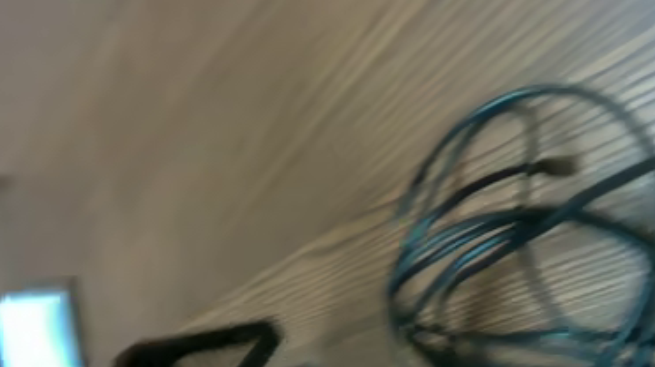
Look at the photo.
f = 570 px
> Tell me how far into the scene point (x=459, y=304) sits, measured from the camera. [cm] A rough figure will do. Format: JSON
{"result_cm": 36}
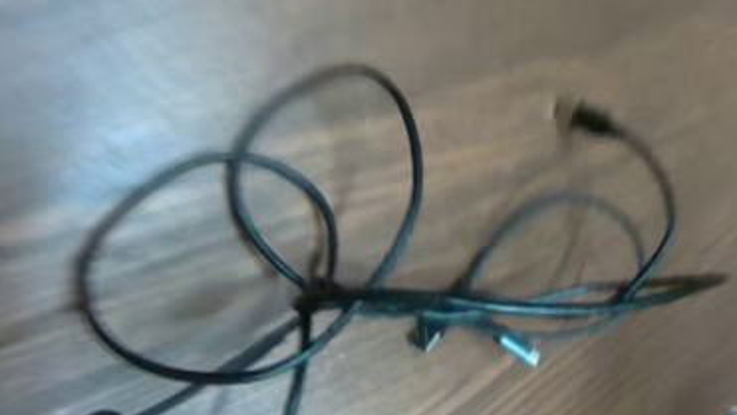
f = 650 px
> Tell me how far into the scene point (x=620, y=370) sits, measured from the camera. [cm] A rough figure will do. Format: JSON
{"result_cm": 44}
